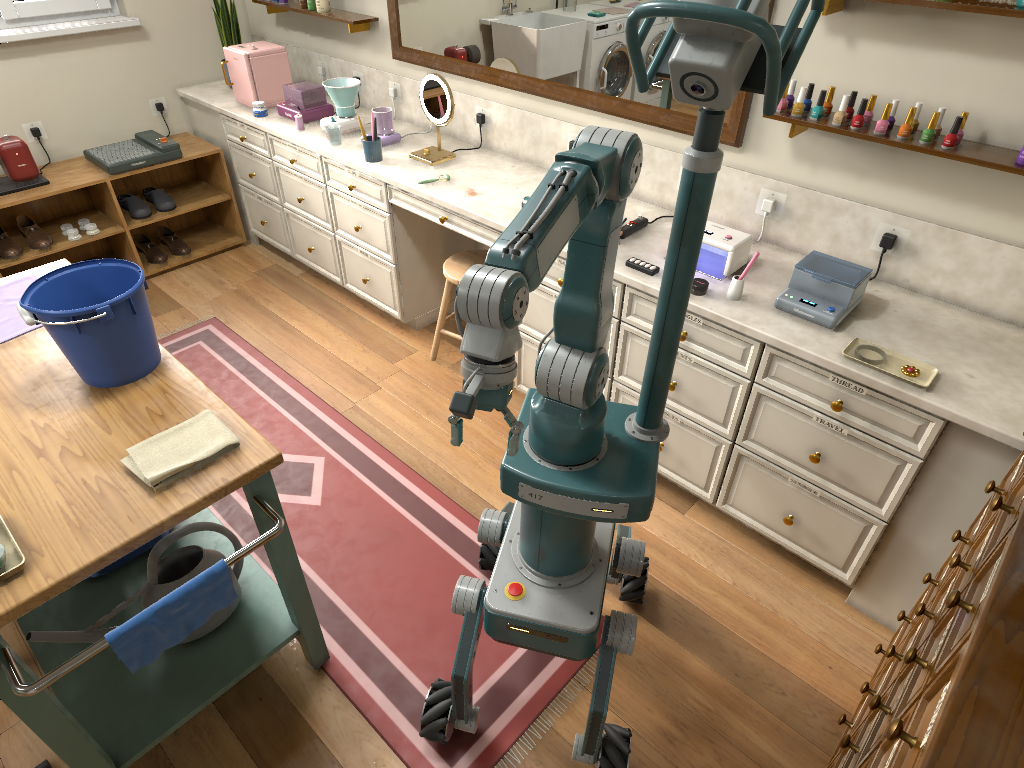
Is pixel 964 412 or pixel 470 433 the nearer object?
pixel 964 412

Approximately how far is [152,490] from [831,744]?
5.559 ft

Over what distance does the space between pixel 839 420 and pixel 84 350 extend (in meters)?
1.784

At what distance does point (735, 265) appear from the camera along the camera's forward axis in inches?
75.12

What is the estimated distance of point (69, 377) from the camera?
147.8cm

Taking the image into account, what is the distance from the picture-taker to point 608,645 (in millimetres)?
1438

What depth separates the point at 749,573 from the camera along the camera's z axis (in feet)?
6.636

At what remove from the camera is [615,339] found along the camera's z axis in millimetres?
2080

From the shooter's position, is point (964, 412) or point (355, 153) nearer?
point (964, 412)

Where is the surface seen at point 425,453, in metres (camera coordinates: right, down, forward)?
(-0.325, 0.261, 2.425)

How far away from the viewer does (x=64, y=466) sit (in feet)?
4.129

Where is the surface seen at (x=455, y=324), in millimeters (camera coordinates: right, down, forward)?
(-273, -287, 3116)

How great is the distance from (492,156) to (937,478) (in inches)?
78.07

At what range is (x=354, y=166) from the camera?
263.5 centimetres

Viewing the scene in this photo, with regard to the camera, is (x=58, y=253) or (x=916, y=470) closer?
(x=916, y=470)

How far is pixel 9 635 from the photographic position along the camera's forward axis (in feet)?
6.028

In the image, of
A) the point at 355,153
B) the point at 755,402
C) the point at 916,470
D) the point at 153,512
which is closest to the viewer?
the point at 153,512

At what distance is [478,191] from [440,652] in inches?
62.60

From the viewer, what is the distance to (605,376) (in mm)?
1152

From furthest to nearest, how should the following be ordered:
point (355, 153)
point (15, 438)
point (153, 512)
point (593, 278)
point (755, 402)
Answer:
point (355, 153), point (755, 402), point (15, 438), point (153, 512), point (593, 278)

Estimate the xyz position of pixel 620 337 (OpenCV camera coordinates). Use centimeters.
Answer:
(34.6, -14.8, 205.8)

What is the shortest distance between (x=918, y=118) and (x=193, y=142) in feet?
10.995

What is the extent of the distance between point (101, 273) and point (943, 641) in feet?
5.783
